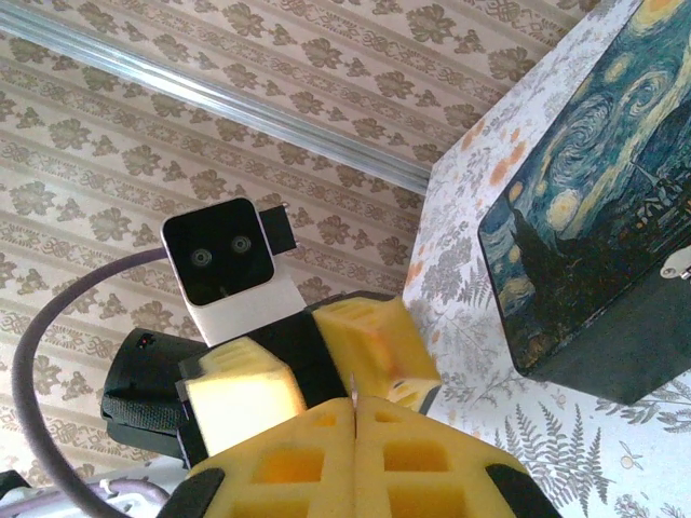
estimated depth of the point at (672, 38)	25 centimeters
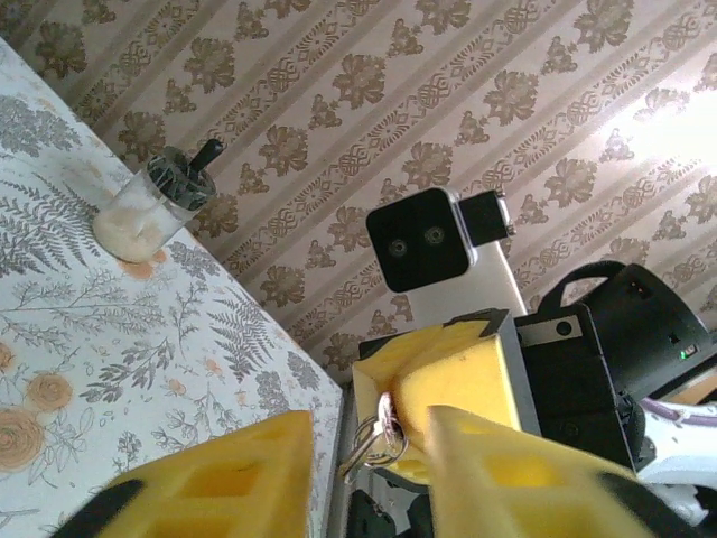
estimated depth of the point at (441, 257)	19 centimeters
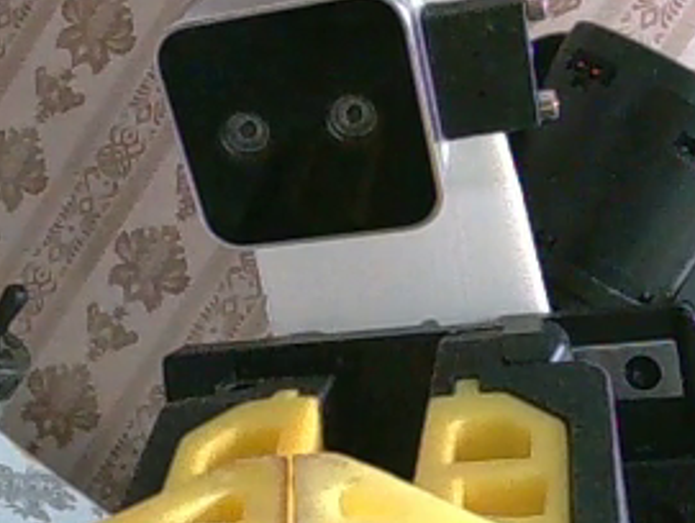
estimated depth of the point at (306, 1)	15 centimeters
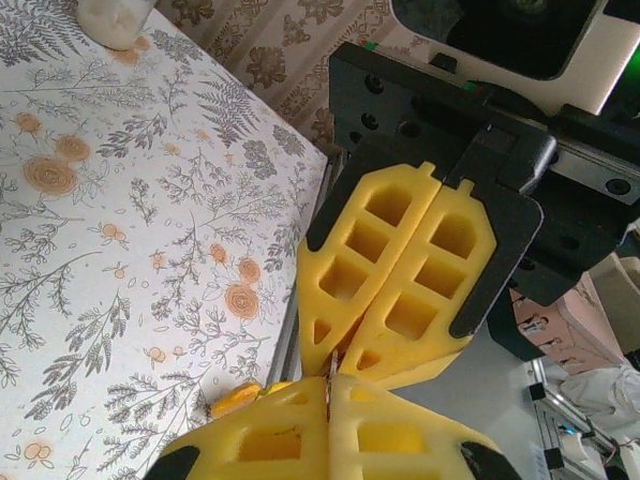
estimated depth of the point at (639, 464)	78 centimeters
